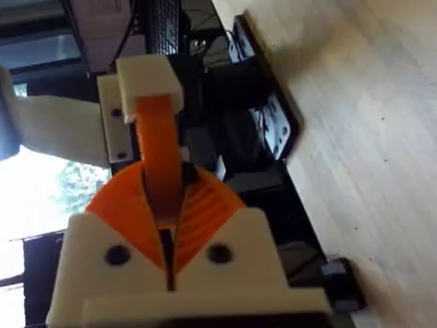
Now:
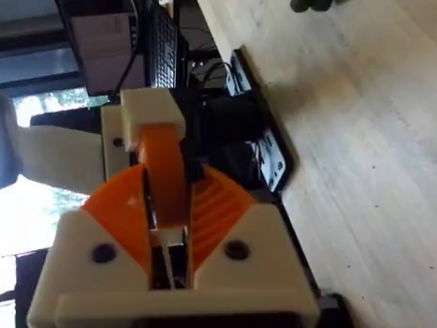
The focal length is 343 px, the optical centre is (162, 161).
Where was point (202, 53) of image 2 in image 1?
[205, 32]
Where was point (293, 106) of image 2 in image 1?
[297, 67]
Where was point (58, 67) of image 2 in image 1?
[60, 53]
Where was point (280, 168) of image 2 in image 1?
[284, 133]
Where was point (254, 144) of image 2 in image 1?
[257, 112]
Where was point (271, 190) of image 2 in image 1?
[276, 158]
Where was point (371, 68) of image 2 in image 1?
[380, 13]
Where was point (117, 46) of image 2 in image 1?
[118, 25]
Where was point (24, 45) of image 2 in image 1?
[25, 31]
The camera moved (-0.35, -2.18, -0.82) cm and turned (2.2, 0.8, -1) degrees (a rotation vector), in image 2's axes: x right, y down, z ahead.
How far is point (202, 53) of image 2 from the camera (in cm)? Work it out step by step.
Same point in image 1: (205, 32)
Lens distortion: small
Without the rotation = (205, 32) rotated by (-2.2, -0.8, 1) degrees = (202, 48)
Disparity in y = 48 - 53 = -5 px, too small to triangulate
Depth ~ 100.3 cm
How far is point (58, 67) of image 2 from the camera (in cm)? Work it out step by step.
Same point in image 1: (60, 53)
Lens distortion: small
Without the rotation = (60, 53) rotated by (-2.2, -0.8, 1) degrees = (58, 65)
Disparity in y = 65 - 67 = -2 px, too small to triangulate
Depth ~ 346.2 cm
